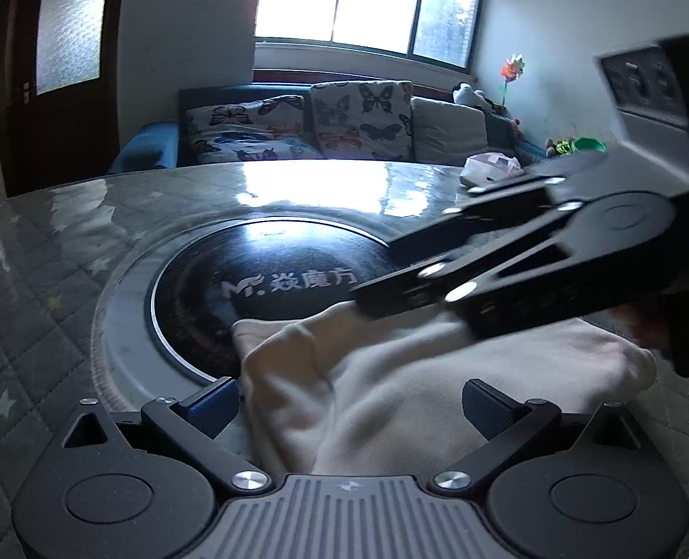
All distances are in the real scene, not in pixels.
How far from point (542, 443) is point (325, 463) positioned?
95 millimetres

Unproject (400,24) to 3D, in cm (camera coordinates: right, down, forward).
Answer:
(45.8, -219.4, 235.8)

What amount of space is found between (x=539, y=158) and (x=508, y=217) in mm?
2460

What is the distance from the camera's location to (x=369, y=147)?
1835mm

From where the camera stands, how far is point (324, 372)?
7.39 inches

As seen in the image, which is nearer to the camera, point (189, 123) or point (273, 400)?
point (273, 400)

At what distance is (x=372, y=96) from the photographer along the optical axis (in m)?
1.764

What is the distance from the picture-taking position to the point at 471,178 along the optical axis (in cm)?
55.0

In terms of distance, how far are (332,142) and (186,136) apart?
768 millimetres

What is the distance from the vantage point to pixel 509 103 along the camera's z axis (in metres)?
2.430

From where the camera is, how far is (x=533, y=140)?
7.545 ft

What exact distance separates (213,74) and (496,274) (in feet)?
6.571

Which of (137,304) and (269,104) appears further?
(269,104)

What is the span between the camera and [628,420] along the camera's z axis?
0.212ft

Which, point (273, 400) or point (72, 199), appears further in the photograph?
point (72, 199)

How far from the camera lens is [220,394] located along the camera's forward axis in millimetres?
120

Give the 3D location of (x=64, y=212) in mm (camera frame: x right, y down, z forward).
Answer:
(-381, -97, 352)
